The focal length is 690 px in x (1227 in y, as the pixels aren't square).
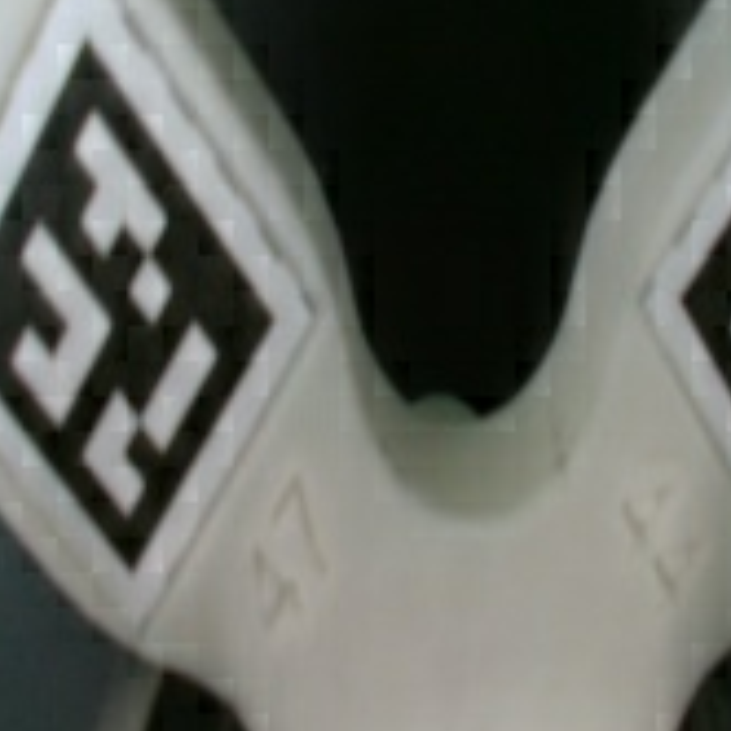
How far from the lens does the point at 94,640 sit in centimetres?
11.6

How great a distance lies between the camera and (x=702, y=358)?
6.4 cm

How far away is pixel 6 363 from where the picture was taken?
64 millimetres

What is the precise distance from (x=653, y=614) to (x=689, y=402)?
0.014 meters

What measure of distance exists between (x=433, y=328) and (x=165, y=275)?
50 millimetres

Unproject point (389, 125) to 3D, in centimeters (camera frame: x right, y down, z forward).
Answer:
(0.3, -1.9, 9.8)

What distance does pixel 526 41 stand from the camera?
9.6 cm

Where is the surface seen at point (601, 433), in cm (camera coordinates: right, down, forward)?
(2.3, 0.4, 6.6)

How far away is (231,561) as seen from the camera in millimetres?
70

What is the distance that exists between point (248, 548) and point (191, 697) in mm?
12

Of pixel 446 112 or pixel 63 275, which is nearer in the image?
pixel 63 275

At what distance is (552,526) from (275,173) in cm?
3.3

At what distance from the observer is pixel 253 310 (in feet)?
0.209

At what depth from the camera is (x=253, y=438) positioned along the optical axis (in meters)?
0.067

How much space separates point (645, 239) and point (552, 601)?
0.91 inches

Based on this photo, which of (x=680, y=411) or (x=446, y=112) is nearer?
(x=680, y=411)

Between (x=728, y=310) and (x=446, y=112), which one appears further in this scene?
(x=446, y=112)

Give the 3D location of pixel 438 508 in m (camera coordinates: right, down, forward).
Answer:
(0.007, 0.008, 0.069)

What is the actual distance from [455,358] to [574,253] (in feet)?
0.066

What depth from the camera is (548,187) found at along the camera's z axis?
0.328ft

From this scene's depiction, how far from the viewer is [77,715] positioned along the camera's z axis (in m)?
0.119
